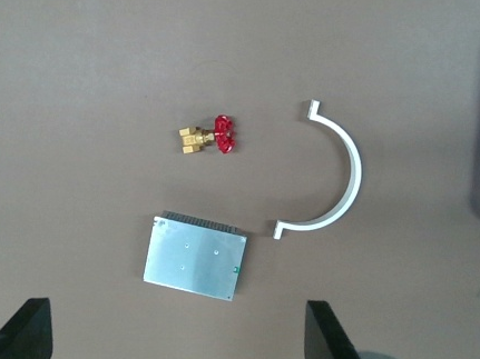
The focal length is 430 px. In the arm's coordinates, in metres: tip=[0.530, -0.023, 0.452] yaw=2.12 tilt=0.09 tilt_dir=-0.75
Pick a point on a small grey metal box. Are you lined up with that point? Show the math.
Small grey metal box: pixel (195, 257)
Going straight down, the gripper lands at: (225, 168)
Gap right in the picture ~ -0.043 m
Gap up in the picture ~ -0.120 m
Picture right, in the arm's axes = (cos(yaw), sin(yaw)) = (cos(2.12), sin(2.12)) = (-0.522, 0.853)
Picture up, in the arm's axes = (-sin(yaw), cos(yaw)) = (-0.853, -0.522)
Move = gap right * picture right + gap up * picture up = -0.043 * (-0.522, 0.853) + (-0.120) * (-0.853, -0.522) = (0.125, 0.026) m
Goal = tip + move = (0.530, -0.023) + (0.125, 0.026) = (0.655, 0.003) m
Distance to move = sqrt(0.125**2 + 0.026**2) = 0.128 m
Lined up (within 0.02 m)? 0.128 >= 0.02, so no
